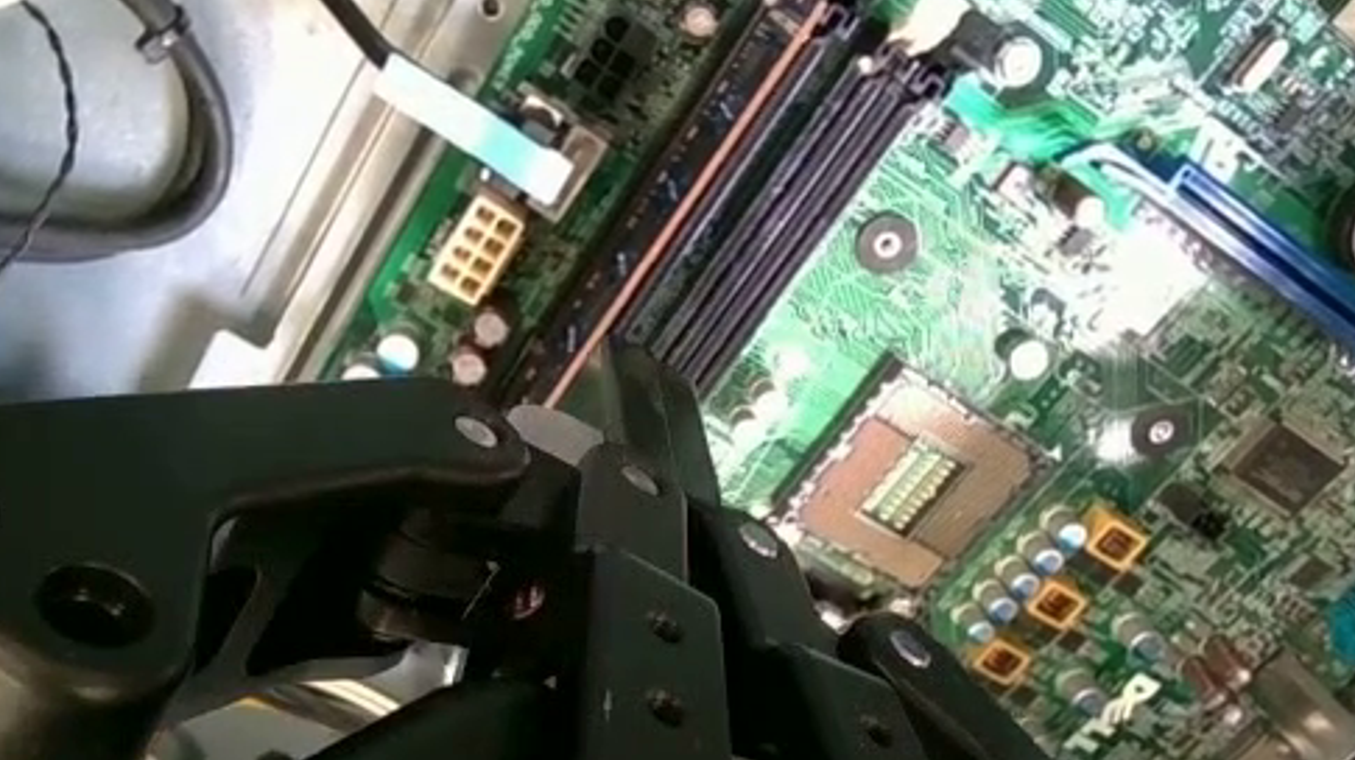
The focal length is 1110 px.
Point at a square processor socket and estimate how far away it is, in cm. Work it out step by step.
Location: (917, 476)
Edge pixels: (855, 560), (970, 412)
Size in the image = sqrt((970 - 855)^2 + (560 - 412)^2) = 187 px
True size: about 4.0 cm
Distance from the camera = focal length * true size / size in the image = 1110 * 4.0 / 187 = 23.7 cm
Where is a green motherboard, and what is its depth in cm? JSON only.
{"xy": [1093, 373], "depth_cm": 22.6}
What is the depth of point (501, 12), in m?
0.201
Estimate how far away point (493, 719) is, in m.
0.084
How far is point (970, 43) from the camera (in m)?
0.179
